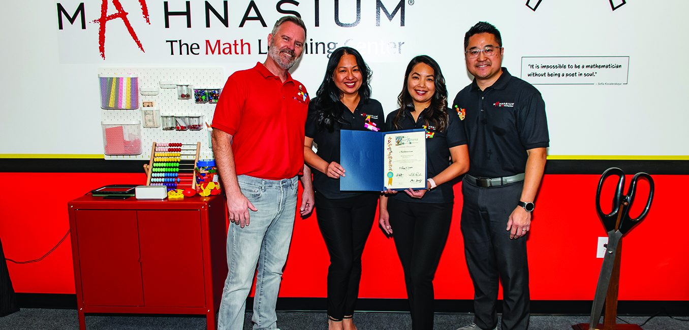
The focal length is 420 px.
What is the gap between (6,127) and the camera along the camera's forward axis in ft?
10.3

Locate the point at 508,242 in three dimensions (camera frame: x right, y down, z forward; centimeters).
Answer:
(97, 46, 252)

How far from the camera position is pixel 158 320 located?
10.4 feet

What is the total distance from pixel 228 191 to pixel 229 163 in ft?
0.52

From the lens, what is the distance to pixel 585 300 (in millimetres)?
3248

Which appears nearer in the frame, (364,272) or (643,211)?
(643,211)

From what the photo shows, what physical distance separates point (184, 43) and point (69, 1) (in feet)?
2.77

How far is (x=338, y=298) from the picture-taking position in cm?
267

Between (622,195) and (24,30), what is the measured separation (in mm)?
4182

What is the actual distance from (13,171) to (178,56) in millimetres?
1541

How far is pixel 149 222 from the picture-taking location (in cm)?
274

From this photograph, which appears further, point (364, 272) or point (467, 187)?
point (364, 272)

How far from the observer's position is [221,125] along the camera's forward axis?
2346 millimetres

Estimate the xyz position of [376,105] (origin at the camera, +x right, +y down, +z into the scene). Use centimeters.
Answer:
(20, -37, 267)

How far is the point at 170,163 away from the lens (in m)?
2.98

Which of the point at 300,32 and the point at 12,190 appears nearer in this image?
the point at 300,32

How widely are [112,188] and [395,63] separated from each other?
214cm

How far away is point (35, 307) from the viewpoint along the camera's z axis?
3.35 m

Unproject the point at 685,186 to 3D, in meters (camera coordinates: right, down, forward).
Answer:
(2.47, 0.16, 3.07)

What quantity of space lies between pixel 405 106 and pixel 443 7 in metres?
0.91

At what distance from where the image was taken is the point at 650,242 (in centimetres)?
315
